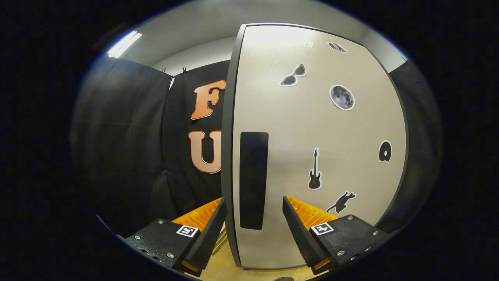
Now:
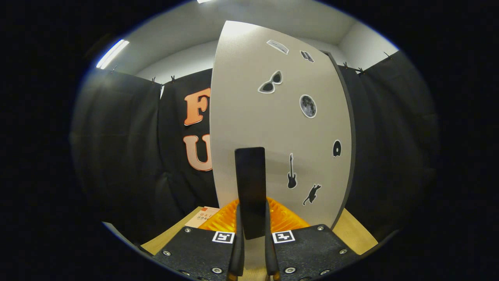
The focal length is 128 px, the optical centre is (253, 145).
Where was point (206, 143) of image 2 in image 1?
[214, 141]
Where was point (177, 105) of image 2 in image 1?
[186, 98]
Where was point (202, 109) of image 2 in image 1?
[213, 102]
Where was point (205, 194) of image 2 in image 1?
[207, 197]
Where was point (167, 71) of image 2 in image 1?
[178, 63]
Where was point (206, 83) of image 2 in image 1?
[219, 75]
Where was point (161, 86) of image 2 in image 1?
[171, 77]
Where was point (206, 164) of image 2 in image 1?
[212, 165]
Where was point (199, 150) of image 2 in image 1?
[205, 148]
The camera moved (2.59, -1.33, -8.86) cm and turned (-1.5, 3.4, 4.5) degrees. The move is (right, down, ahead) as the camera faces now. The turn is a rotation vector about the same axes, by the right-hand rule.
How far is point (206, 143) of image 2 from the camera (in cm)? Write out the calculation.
Same point in image 1: (214, 141)
Lens distortion: small
Without the rotation = (214, 141) rotated by (1.5, -3.4, -4.5) degrees = (205, 141)
Shift in y = 141 − 143 = -2 px, too small to triangulate
Depth by eye ≈ 77.8 cm
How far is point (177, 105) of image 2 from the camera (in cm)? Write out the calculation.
Same point in image 1: (186, 98)
Lens distortion: too large to triangulate
Depth by eye ≈ 83.2 cm
